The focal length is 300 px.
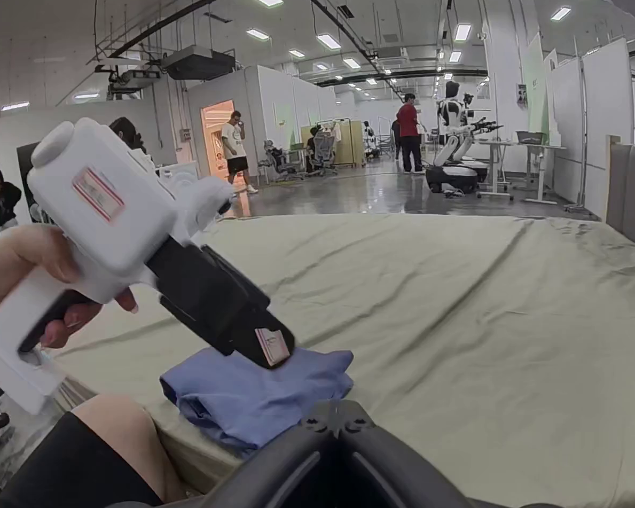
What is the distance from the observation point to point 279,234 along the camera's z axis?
114.7 cm

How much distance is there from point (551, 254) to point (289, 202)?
4377mm

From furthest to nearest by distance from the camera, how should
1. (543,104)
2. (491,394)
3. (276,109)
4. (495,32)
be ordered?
(276,109) → (495,32) → (543,104) → (491,394)

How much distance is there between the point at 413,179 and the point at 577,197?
3.084 m

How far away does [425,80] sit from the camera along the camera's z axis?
272.83 inches

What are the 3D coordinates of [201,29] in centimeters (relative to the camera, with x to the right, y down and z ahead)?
(-328.7, -629.6, 667.2)

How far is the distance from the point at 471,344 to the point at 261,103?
779.3 centimetres

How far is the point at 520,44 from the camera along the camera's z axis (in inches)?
159.40

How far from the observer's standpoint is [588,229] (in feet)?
2.762

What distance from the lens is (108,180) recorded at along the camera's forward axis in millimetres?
154

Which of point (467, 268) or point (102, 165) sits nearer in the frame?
point (102, 165)

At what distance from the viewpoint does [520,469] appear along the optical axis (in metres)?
0.214

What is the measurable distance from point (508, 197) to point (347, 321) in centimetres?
378.0

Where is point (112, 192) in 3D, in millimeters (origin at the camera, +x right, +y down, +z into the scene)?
(-123, -39, 155)

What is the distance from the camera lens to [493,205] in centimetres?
315.1

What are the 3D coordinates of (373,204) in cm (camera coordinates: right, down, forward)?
(70.3, -63.4, 381.7)

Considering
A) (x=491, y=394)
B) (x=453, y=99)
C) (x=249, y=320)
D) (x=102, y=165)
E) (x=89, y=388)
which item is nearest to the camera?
(x=102, y=165)

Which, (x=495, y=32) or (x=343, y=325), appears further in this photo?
(x=495, y=32)

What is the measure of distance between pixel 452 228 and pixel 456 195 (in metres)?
3.129

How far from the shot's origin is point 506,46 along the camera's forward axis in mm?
4241

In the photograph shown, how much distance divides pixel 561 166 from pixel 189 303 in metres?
4.461

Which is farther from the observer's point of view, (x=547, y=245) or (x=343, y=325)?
(x=547, y=245)

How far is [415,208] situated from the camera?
3.382 m
